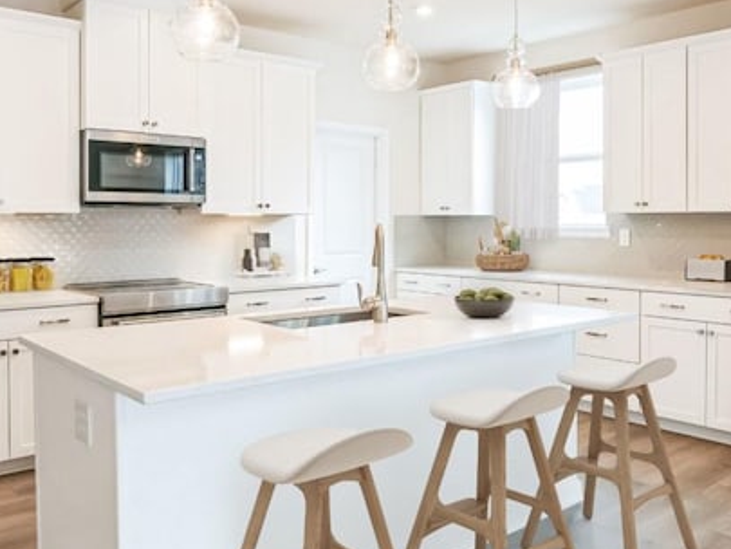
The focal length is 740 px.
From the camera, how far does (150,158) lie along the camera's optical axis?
445 cm

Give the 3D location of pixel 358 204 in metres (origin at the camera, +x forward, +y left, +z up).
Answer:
(6.19, 0.06, 0.58)

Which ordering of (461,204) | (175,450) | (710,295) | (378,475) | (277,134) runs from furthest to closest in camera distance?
(461,204) > (277,134) > (710,295) > (378,475) > (175,450)

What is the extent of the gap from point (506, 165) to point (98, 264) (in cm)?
328

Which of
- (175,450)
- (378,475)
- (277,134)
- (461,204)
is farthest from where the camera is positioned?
(461,204)

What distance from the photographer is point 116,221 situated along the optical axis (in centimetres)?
471

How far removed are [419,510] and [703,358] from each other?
256 centimetres

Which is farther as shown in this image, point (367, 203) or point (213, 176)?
point (367, 203)

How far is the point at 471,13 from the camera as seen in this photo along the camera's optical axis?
16.4 feet

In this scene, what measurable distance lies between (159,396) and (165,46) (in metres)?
3.20

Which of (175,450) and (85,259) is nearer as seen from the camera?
(175,450)

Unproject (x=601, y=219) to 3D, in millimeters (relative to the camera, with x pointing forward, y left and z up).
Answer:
(5579, -1797, 419)

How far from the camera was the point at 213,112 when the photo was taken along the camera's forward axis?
4.75m

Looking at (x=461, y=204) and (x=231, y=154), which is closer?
(x=231, y=154)

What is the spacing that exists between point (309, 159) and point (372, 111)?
1.09 metres

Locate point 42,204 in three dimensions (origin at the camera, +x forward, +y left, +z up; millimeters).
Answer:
(4150, 1783, 386)

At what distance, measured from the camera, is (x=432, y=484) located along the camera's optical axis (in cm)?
241

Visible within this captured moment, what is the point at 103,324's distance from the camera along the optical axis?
13.2 ft

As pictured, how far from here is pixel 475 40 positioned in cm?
577

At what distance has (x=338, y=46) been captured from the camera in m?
5.83

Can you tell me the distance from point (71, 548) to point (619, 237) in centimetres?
426

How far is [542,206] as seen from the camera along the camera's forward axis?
231 inches

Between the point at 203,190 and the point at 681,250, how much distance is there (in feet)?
10.6
